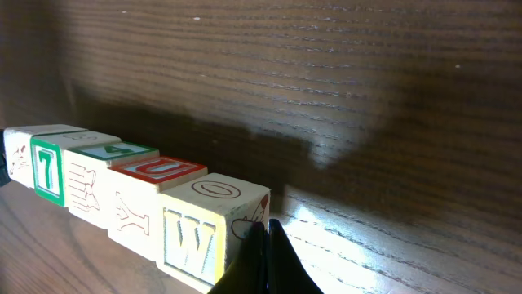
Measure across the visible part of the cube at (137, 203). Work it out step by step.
True span ~ 4.0 cm
Endpoints: (115, 241), (166, 157)
Span in the image = sqrt((166 - 115)**2 + (241 - 157)**2) = 98 px
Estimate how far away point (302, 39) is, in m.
0.104
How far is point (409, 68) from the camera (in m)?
0.089
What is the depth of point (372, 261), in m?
0.104
